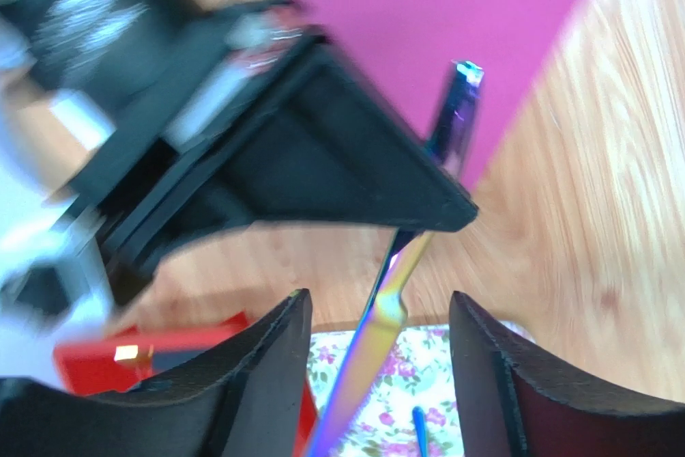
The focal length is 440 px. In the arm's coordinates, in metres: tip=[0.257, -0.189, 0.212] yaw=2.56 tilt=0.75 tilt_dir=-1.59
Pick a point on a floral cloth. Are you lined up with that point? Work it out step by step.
Floral cloth: pixel (401, 410)
Spot straight below the gripper: (504, 213)
Gap right in the picture ≈ -0.077 m
Gap up in the picture ≈ -0.187 m
Picture right, in the arm's axes = (cos(yaw), sin(yaw)) = (cos(2.56), sin(2.56)) = (-0.836, 0.549)
Picture up, in the arm's axes = (-sin(yaw), cos(yaw)) = (-0.549, -0.836)
Move = gap right * picture right + gap up * picture up = -0.077 * (-0.836, 0.549) + (-0.187) * (-0.549, -0.836) = (0.167, 0.114) m
New position = tip + move = (0.257, -0.189) + (0.167, 0.114) = (0.424, -0.075) m
Distance to move = sqrt(0.167^2 + 0.114^2) = 0.202 m
Lined up (within 0.02 m)? 0.202 >= 0.02, so no
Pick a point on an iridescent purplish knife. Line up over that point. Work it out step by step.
Iridescent purplish knife: pixel (388, 308)
Spot straight below the gripper: (504, 213)
Gap right in the picture ≈ -0.015 m
Gap up in the picture ≈ -0.017 m
Picture right, in the arm's axes = (cos(yaw), sin(yaw)) = (cos(2.56), sin(2.56)) = (-0.836, 0.549)
Picture up, in the arm's axes = (-sin(yaw), cos(yaw)) = (-0.549, -0.836)
Move = gap right * picture right + gap up * picture up = -0.015 * (-0.836, 0.549) + (-0.017) * (-0.549, -0.836) = (0.022, 0.006) m
New position = tip + move = (0.257, -0.189) + (0.022, 0.006) = (0.279, -0.183) m
Distance to move = sqrt(0.022^2 + 0.006^2) = 0.023 m
Lined up before the move (within 0.02 m)? 0.023 >= 0.02, so no
